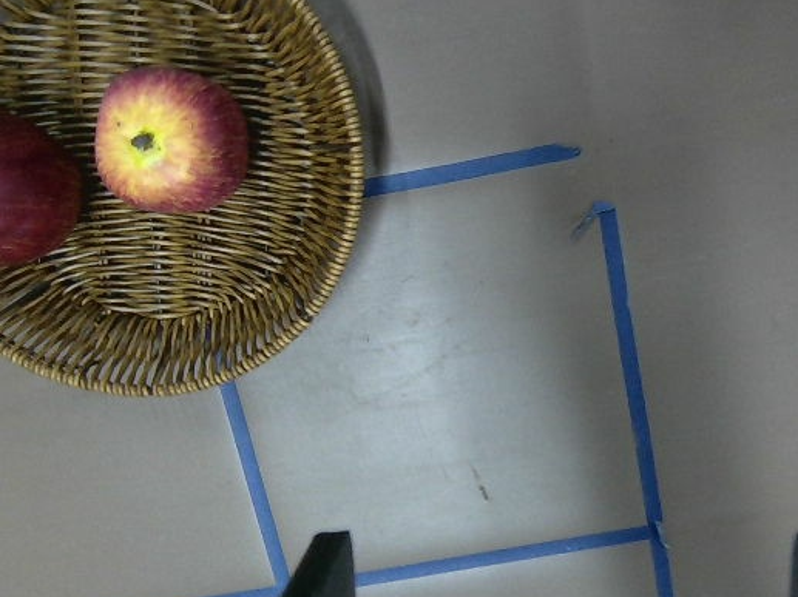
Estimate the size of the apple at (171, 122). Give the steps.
Real size ≈ 6.6 cm
Endpoints: (171, 67), (171, 212)
Size in pixels = 212 − 67 = 145 px
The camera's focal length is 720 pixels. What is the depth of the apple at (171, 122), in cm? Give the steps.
Distance from the camera = focal length × real size / size in pixels = 720 × 6.6 / 145 = 32.8 cm
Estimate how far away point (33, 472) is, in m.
0.43
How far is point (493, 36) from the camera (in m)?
0.38
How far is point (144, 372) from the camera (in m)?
0.39
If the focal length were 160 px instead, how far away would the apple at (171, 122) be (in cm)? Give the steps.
Distance from the camera = focal length × real size / size in pixels = 160 × 6.6 / 145 = 7.3 cm
